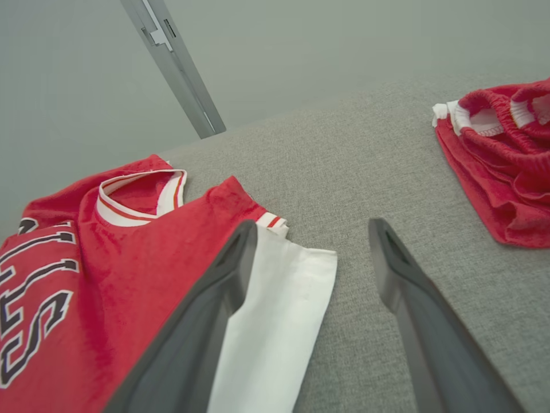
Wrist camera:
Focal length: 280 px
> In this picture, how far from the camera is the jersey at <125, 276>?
It's about 195 millimeters away.
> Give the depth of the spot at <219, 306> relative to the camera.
I'd say 76 millimeters.
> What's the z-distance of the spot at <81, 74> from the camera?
Roughly 645 millimeters.
